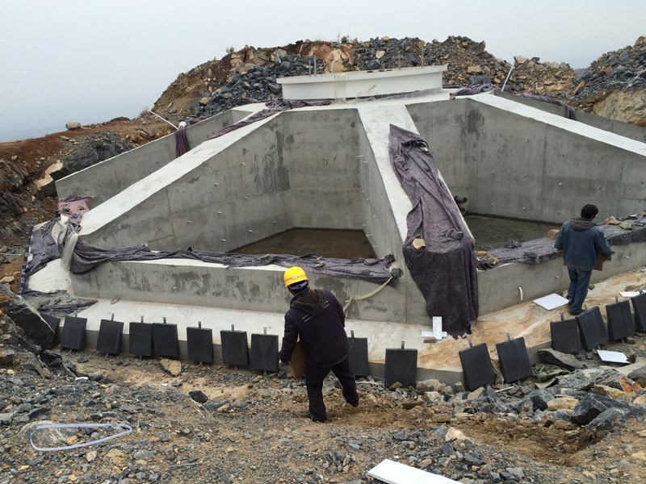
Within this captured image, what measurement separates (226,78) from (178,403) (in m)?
16.9

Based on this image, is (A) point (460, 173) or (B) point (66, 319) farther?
(A) point (460, 173)

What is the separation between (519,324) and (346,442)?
3679 millimetres

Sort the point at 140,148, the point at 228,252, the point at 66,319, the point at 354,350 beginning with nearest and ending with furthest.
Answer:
the point at 354,350 < the point at 66,319 < the point at 228,252 < the point at 140,148

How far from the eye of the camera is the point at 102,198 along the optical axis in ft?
41.6

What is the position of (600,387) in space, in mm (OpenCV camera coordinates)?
(2424, 1274, 4582)

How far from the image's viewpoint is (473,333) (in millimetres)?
6328

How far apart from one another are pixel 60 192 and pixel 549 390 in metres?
11.3

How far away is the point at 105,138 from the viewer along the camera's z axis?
15000mm

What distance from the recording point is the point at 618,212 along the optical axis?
9547 mm

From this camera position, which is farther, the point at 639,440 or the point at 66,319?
the point at 66,319

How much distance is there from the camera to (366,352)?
19.5 ft

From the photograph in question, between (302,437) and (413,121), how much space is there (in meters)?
8.62

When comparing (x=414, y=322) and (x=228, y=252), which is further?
(x=228, y=252)

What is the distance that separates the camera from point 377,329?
662 centimetres

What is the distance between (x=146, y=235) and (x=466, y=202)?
6.96m

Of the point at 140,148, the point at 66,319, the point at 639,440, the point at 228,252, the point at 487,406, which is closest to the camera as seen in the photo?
the point at 639,440

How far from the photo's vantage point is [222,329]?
6938mm

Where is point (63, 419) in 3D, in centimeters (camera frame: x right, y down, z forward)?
(-184, 126, 372)

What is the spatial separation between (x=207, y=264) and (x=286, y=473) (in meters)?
4.57

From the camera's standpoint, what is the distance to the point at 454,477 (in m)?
3.01

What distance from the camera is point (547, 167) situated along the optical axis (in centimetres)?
1043

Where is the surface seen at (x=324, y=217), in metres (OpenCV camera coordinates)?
(0.03, -0.55, 11.81)
